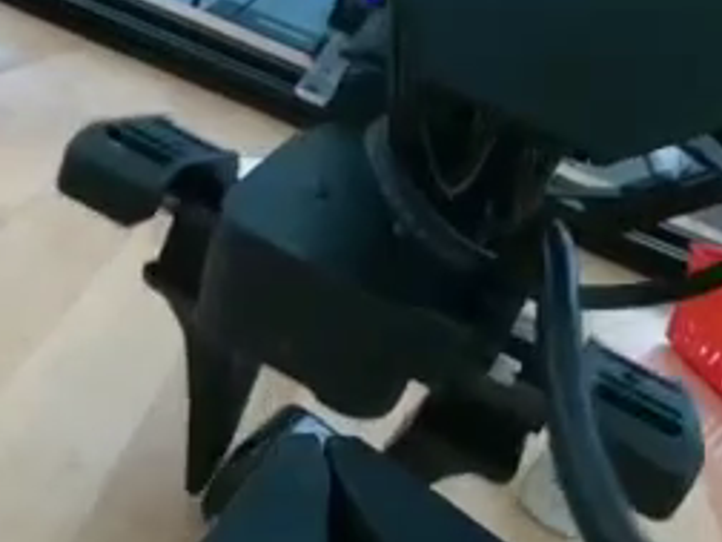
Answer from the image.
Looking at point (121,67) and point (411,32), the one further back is point (121,67).
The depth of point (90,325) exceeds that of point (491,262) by 16.1 cm.
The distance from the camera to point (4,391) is 29.5 cm.
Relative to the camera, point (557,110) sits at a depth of 14.5 cm.
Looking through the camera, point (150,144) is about 24.8 cm away.
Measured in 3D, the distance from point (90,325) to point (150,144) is 12.1 cm.
